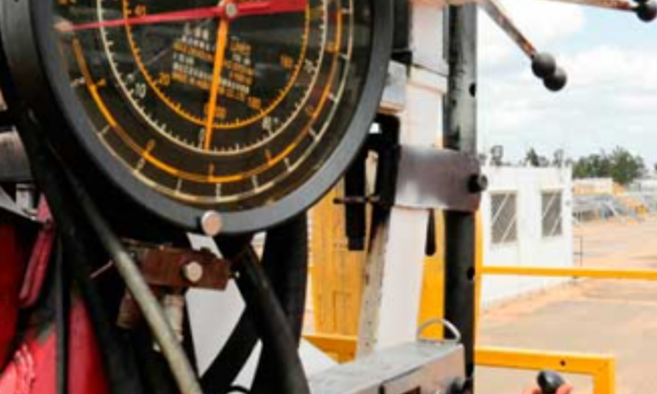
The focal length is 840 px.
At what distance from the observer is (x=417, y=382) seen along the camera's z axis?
4.96 ft

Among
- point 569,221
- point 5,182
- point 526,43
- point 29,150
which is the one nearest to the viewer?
point 29,150

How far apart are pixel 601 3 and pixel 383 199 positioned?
605 mm

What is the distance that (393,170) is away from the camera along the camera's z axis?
66.9 inches

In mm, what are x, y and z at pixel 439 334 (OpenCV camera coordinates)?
(260, 320, 1938)

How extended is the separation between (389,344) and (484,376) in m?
6.17

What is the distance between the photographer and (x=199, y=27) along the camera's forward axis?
1117mm

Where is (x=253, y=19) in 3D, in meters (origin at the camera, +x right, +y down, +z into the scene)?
(-0.10, -0.24, 1.17)

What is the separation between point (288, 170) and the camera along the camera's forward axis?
120 centimetres

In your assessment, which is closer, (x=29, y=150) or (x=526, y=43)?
(x=29, y=150)

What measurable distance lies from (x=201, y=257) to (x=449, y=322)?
91 cm

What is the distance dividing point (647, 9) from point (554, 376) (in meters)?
0.77

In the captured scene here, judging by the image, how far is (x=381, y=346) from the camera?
5.79ft

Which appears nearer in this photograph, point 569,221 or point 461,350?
point 461,350

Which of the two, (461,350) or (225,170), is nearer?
(225,170)

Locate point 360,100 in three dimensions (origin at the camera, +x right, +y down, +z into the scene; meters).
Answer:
(0.05, -0.15, 1.31)

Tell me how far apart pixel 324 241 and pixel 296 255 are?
5242 millimetres

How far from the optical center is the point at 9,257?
1139 millimetres

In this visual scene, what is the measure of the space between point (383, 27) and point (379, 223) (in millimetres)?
514

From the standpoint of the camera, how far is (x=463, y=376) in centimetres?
164

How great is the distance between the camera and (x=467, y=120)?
1929 millimetres

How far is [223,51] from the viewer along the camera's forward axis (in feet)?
3.73

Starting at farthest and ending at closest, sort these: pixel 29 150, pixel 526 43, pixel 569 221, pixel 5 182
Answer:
pixel 569 221 > pixel 5 182 > pixel 526 43 > pixel 29 150
